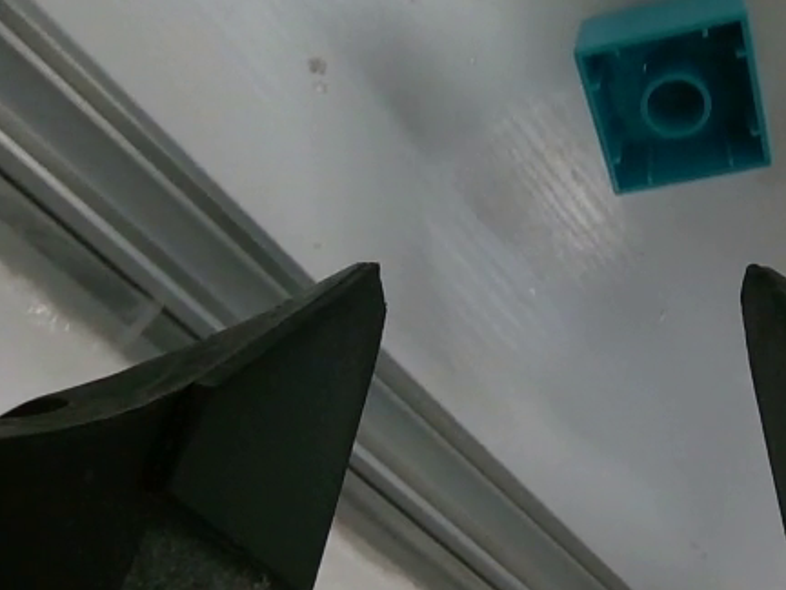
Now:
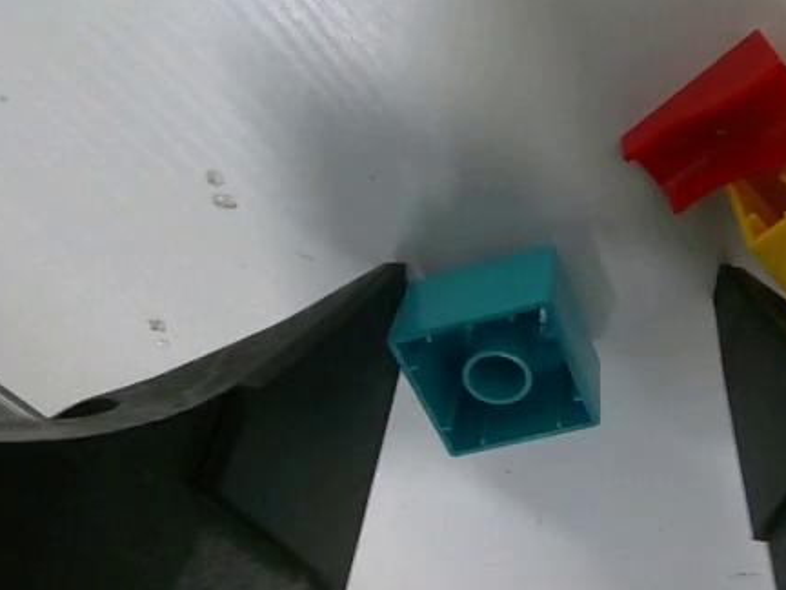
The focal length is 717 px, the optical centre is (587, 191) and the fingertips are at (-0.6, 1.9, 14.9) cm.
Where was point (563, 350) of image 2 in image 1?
[751, 75]
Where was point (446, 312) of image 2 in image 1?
[635, 30]
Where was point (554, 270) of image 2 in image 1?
[743, 6]
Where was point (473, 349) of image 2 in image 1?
[655, 74]
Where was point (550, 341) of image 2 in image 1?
[740, 62]
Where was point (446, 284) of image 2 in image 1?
[628, 16]
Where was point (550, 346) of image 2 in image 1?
[735, 74]
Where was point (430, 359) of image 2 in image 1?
[607, 84]
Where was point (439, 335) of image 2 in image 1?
[627, 50]
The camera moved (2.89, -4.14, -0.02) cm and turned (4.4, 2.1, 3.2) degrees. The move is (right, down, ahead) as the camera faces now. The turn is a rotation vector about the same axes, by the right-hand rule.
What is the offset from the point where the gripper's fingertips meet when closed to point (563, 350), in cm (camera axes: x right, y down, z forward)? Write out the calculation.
In image 1: (751, 75)
Lens distortion: small
Without the rotation = (751, 75) rotated by (-4.4, -2.1, -3.2) degrees = (717, 123)
Disparity in y = 123 - 350 = -227 px
Pixels from centre = 123 - 191 = -68 px
Depth = (focal length * move down - pixels from centre * move ahead) / disparity = (717 * (-4.14) - (-68) * (-0.02)) / (-227) = (-2968.38 - 1.36) / (-227) = -2969.74 / (-227) = 13.1 cm
Right of the camera = (x - centre x) * depth / focal length = (563 - 587) * 13.1 / 717 = -0.4 cm
Down from the camera = (y - centre y) * depth / focal length = (350 - 191) * 13.1 / 717 = 2.9 cm
Offset = (right, down, depth) - fingertips = (-0.4, 2.9, 13.1) - (-0.6, 1.9, 14.9) = (0.2, 1.0, -1.8) cm
Would the fingertips close on that exact spot? yes
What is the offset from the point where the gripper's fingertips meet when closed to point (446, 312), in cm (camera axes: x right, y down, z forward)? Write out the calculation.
In image 1: (635, 30)
Lens distortion: small
Without the rotation = (635, 30) rotated by (-4.4, -2.1, -3.2) degrees = (601, 86)
Disparity in y = 86 - 312 = -226 px
Pixels from centre = 86 - 191 = -105 px
Depth = (focal length * move down - pixels from centre * move ahead) / disparity = (717 * (-4.14) - (-105) * (-0.02)) / (-226) = (-2968.38 - 2.1) / (-226) = -2970.48 / (-226) = 13.1 cm
Right of the camera = (x - centre x) * depth / focal length = (446 - 587) * 13.1 / 717 = -2.6 cm
Down from the camera = (y - centre y) * depth / focal length = (312 - 191) * 13.1 / 717 = 2.2 cm
Offset = (right, down, depth) - fingertips = (-2.6, 2.2, 13.1) - (-0.6, 1.9, 14.9) = (-2.0, 0.3, -1.8) cm
Would the fingertips close on that exact spot? maybe
